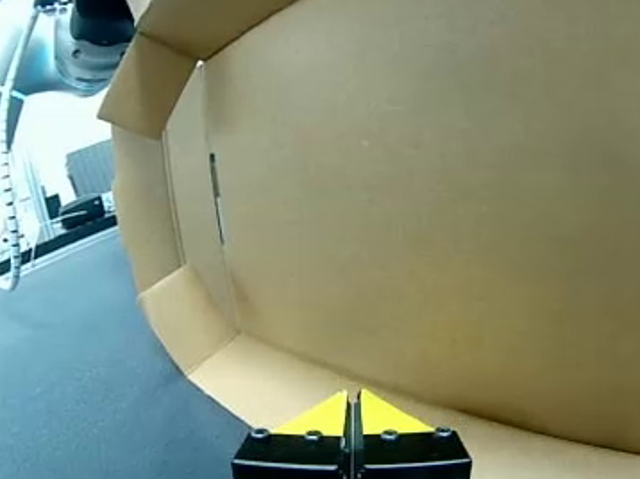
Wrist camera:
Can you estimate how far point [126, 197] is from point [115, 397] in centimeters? 11.4
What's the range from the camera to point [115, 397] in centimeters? 14.7
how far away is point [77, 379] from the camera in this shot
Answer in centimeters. 16.5
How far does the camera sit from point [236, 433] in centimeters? 12.0
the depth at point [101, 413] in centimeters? 13.6
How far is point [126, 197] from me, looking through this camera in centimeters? 20.2
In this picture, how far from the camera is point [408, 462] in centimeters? 7.1
